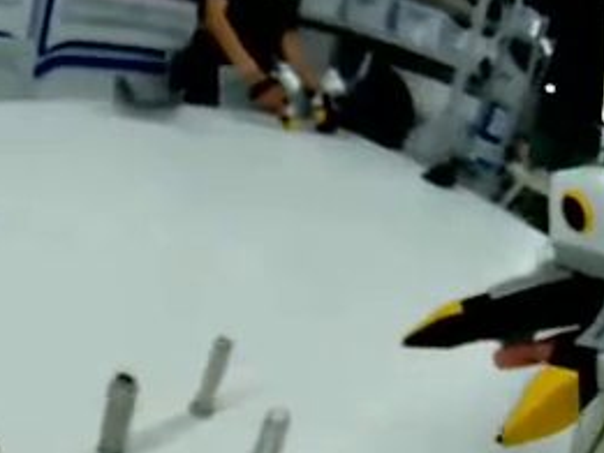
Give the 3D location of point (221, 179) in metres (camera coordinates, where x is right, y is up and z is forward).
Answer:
(-0.127, 0.077, 0.782)

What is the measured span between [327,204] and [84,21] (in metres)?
1.894

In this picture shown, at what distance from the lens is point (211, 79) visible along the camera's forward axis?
154.1cm

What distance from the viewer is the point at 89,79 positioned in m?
2.269

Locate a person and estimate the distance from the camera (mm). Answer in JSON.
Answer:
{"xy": [264, 1], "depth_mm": 1476}

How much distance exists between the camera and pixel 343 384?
1.257 ft

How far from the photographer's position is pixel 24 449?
0.705 ft

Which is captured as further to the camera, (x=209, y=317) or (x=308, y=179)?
(x=308, y=179)

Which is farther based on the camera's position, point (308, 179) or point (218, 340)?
point (308, 179)

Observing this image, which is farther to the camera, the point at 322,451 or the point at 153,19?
the point at 153,19

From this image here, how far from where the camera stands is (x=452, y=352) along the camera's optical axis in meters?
0.508

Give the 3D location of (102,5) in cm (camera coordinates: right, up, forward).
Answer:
(-88.7, 114.3, 212.9)

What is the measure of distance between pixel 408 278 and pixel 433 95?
2218mm

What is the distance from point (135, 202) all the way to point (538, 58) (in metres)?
3.460

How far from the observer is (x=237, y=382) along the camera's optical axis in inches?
13.33

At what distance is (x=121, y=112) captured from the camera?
107.8 centimetres

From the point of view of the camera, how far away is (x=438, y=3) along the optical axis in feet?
11.268

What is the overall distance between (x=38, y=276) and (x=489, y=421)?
16.85 inches
